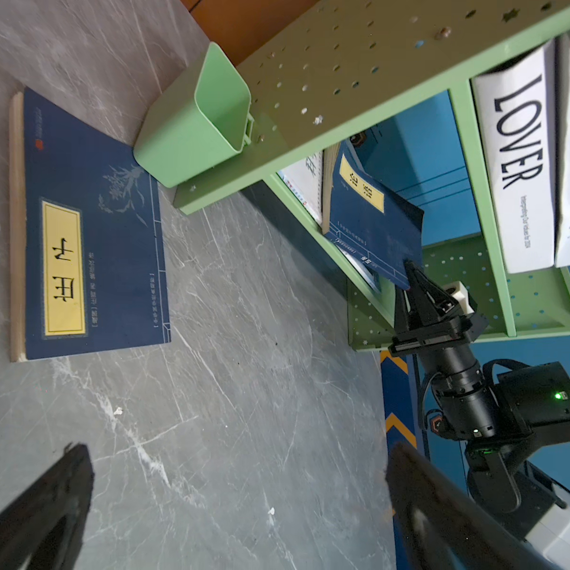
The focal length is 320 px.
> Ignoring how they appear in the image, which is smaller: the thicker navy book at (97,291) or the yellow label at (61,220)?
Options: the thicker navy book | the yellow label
the yellow label
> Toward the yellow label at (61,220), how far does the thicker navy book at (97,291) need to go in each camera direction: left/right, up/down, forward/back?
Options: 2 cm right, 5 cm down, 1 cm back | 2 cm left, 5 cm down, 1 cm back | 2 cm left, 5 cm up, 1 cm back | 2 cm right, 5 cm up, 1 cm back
2 cm left, 5 cm up, 1 cm back
